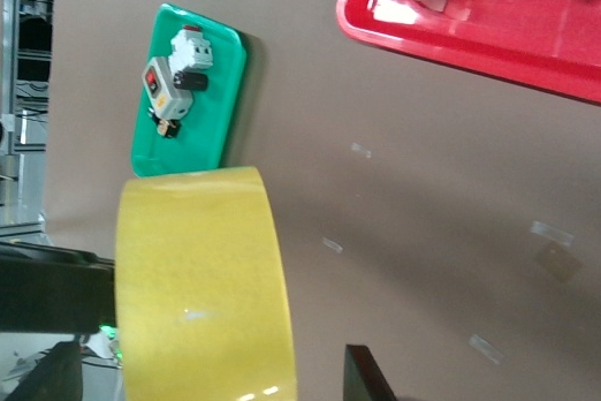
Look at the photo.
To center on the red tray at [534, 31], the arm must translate right.
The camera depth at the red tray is 37.8 cm.
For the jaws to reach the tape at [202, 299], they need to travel 0.3 cm to the left, 3.2 cm up and 3.0 cm back.
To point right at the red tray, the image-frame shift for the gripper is up.
